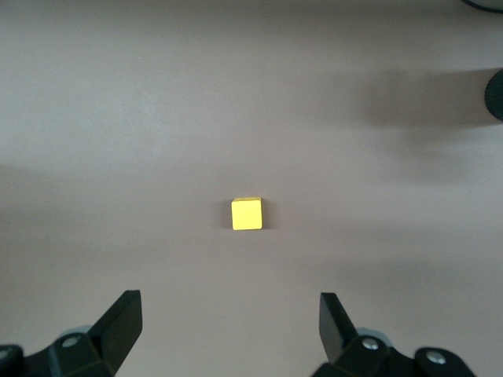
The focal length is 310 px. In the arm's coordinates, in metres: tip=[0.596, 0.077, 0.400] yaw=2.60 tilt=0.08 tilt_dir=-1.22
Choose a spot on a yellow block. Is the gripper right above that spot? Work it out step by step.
Yellow block: pixel (247, 208)
Where the gripper would land: (258, 211)
Error right in the picture ≈ -0.019 m
Error up in the picture ≈ 0.004 m
Picture right, in the arm's axes = (cos(yaw), sin(yaw)) = (cos(2.60), sin(2.60)) = (-0.857, 0.516)
Picture up, in the arm's axes = (-sin(yaw), cos(yaw)) = (-0.516, -0.857)
Move = error right × picture right + error up × picture up = -0.019 × (-0.857, 0.516) + 0.004 × (-0.516, -0.857) = (0.014, -0.013) m
Goal = tip + move = (0.596, 0.077) + (0.014, -0.013) = (0.610, 0.064) m
Length of the move = √(0.014² + (-0.013)²) = 0.019 m
Lined up (within 0.02 m)? 0.019 < 0.02, so yes
